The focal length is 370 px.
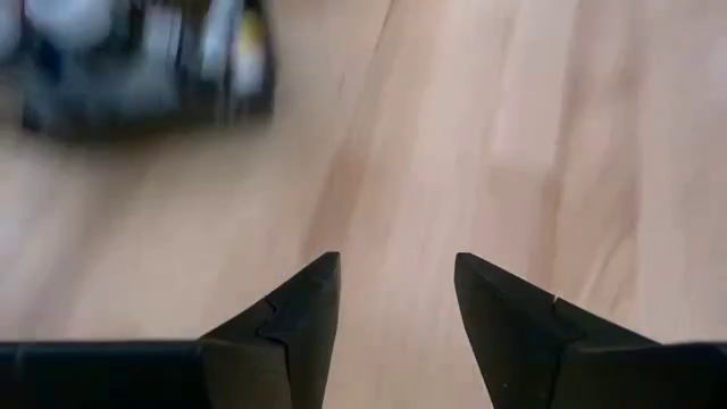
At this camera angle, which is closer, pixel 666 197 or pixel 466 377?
pixel 466 377

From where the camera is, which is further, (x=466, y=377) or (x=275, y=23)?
(x=275, y=23)

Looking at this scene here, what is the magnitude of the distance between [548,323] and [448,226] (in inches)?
6.26

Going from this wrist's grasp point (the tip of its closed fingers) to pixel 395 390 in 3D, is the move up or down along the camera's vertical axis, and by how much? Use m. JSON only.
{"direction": "down", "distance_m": 0.075}

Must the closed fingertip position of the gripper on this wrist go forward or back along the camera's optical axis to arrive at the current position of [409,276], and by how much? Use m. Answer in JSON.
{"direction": "forward", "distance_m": 0.101}

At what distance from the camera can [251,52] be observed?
0.210m

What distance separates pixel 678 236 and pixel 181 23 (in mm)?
323

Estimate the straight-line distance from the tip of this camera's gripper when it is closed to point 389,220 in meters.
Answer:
0.113

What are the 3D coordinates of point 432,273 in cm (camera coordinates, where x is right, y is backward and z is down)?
(3.8, -21.1, 3.8)

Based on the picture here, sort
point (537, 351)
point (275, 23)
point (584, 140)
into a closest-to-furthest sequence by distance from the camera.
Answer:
1. point (537, 351)
2. point (584, 140)
3. point (275, 23)

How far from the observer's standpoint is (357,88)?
256 mm

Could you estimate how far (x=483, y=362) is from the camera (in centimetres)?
8.7

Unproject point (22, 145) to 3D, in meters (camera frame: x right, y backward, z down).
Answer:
(-0.224, -0.237, -0.040)

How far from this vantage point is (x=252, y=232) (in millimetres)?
218

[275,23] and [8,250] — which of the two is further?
[275,23]

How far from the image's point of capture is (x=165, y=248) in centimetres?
21.4

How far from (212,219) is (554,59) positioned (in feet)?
0.859

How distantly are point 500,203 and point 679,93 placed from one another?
0.536 feet

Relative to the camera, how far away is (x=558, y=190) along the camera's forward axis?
231mm

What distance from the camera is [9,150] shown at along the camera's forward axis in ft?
0.773

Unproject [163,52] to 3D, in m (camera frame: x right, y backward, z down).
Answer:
(-0.114, -0.205, -0.087)

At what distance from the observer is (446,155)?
9.37 inches

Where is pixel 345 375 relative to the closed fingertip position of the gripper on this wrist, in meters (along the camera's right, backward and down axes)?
(-0.021, -0.082, 0.069)

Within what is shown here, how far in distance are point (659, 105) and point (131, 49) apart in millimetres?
330

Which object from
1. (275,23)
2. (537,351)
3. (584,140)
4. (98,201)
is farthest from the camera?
(275,23)

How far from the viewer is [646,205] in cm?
22.8

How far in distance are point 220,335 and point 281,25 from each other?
0.883 feet
